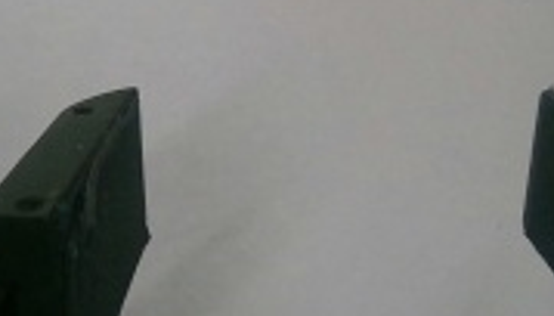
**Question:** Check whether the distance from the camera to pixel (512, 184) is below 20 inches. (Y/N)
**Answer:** Y

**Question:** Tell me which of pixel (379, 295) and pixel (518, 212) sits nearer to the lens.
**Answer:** pixel (379, 295)

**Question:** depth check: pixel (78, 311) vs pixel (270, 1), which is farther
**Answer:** pixel (270, 1)

